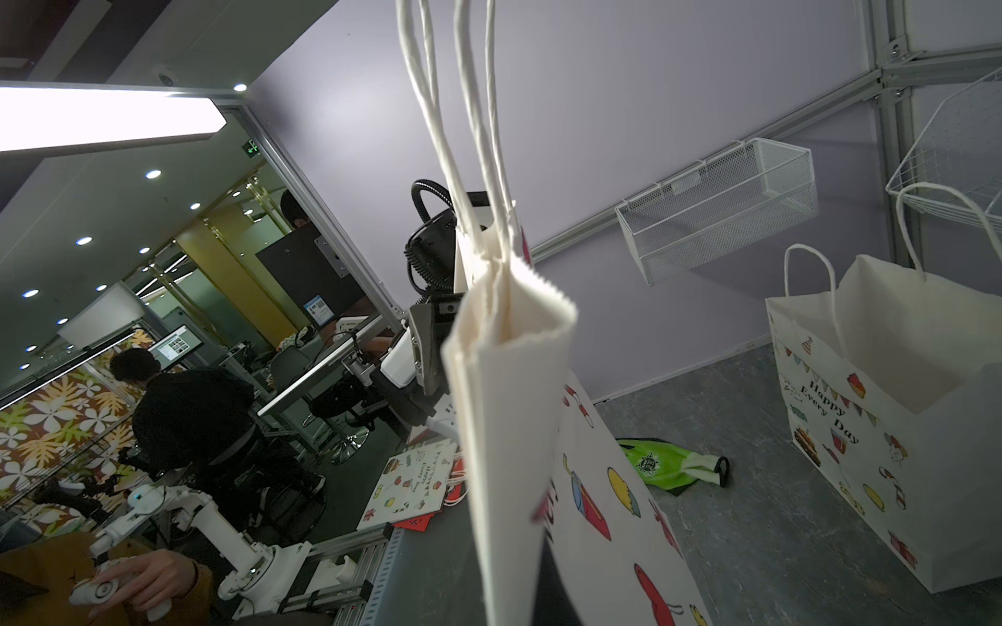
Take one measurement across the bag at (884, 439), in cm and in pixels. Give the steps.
True size ≈ 31.7 cm
Endpoints: (884, 262), (884, 542)
Size in the image = 542 − 262 = 280 px
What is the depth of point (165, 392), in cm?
207.5
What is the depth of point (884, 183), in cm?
62.7
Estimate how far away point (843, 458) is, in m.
0.432
